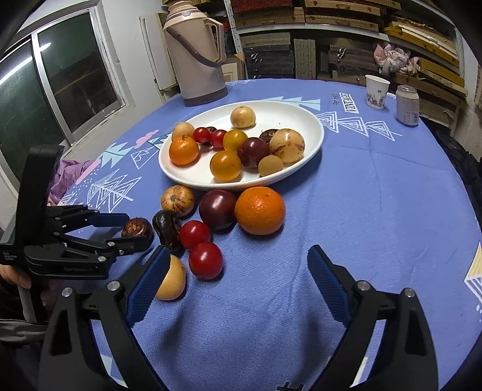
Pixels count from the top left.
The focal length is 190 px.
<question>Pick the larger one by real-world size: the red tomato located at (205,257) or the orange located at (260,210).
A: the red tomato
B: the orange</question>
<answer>B: the orange</answer>
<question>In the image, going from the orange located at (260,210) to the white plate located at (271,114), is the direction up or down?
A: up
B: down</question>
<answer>A: up</answer>
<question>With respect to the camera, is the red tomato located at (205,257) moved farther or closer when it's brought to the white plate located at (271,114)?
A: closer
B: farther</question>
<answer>B: farther</answer>
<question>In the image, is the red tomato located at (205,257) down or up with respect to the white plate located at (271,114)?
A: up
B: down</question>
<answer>B: down</answer>
